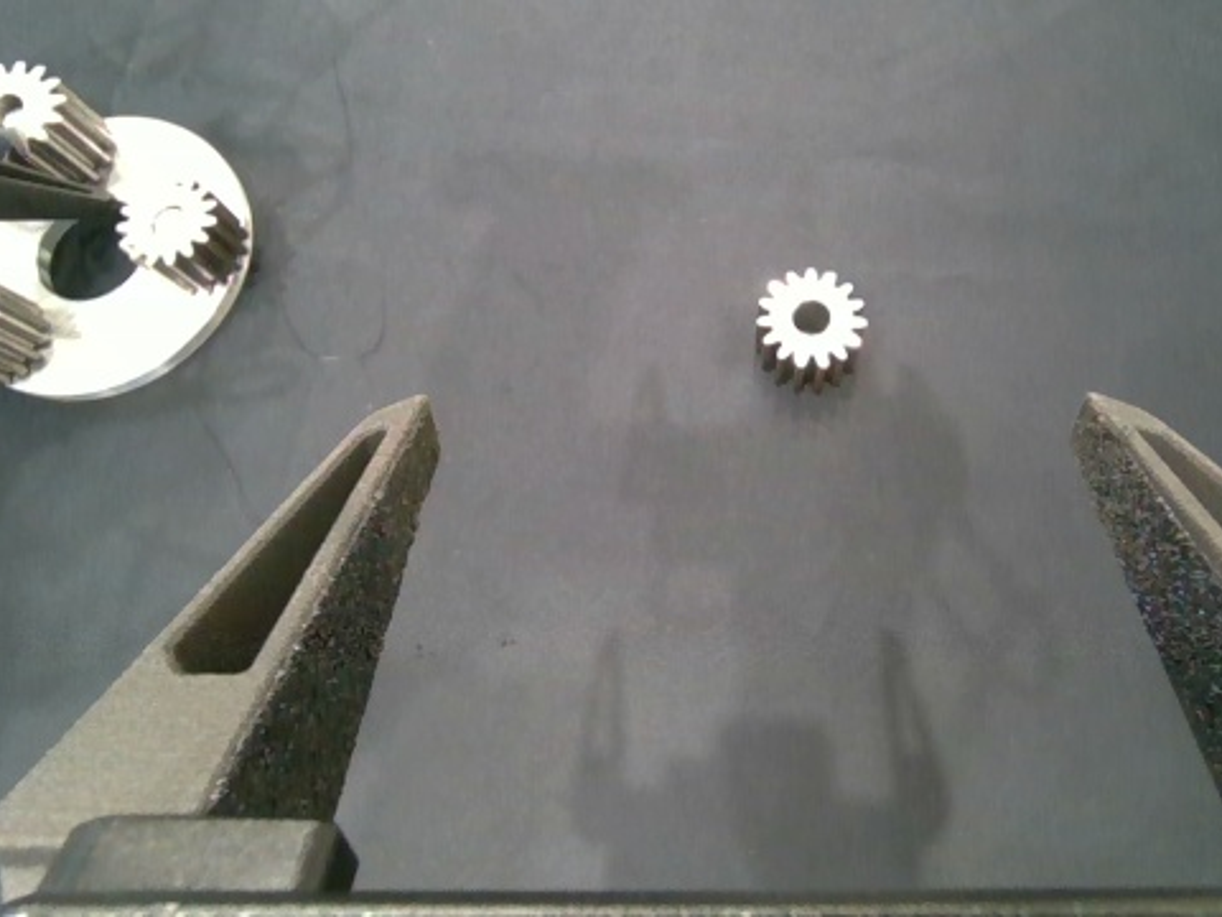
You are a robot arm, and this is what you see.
1. How far away does the round silver plate near column 133, row 329 sit from the point where this was shot? A rough figure will do. Tell me briefly.
About 35 cm from the camera.
2. From where this photo was taken, how far away is the pale silver blunt-toothed larger gear near column 810, row 322? A rough figure will do. Answer in a sentence.
I'd say 33 cm.
3. Jaw opening for the pale silver blunt-toothed larger gear near column 810, row 322? A rough figure will do. Tell me briefly.
Best guess: 4 cm.
